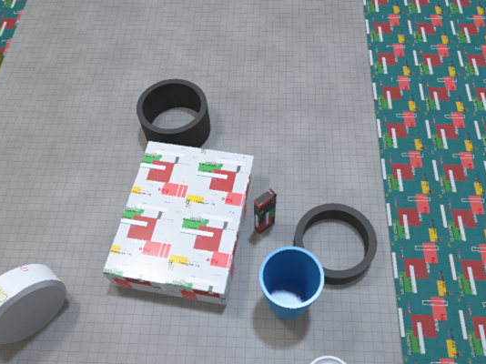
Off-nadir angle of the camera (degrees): 32°
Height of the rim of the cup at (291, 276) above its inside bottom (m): 0.079 metres
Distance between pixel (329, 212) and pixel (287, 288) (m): 0.105 metres
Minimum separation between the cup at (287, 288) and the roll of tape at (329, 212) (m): 0.014 metres
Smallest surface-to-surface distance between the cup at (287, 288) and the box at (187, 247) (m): 0.038 metres
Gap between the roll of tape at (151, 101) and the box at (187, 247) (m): 0.011 metres
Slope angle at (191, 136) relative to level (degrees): 90°
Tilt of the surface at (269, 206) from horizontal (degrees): 90°
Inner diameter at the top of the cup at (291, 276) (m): 0.056 metres
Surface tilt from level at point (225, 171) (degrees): 0°
